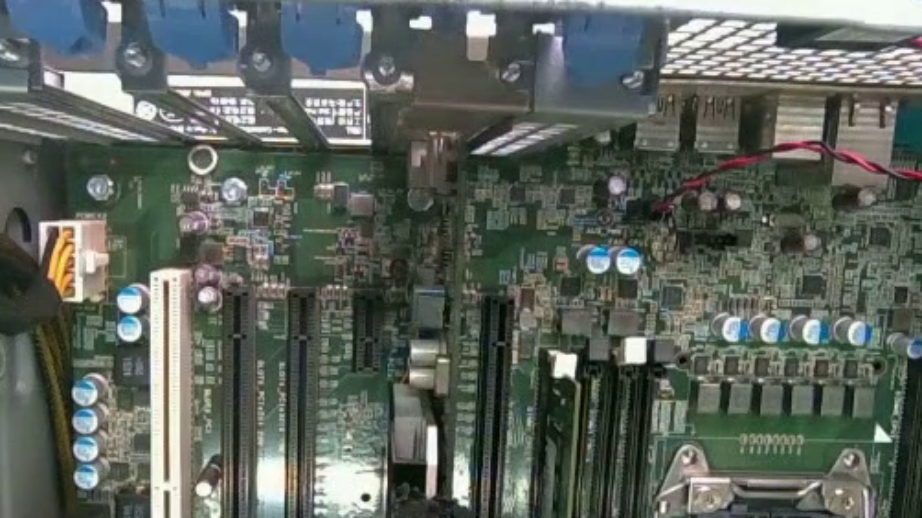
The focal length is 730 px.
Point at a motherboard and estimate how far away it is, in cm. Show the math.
Pixel: (641, 371)
Opposite edges: (73, 346), (904, 395)
Span in the image = √((904 - 73)² + (395 - 346)²) = 832 px
Physical span ≈ 27.5 cm
Depth = focal length × physical span / span in the image = 730 × 27.5 / 832 = 24.1 cm
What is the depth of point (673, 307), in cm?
23.4
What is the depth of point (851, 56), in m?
0.159
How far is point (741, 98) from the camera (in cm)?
21.1
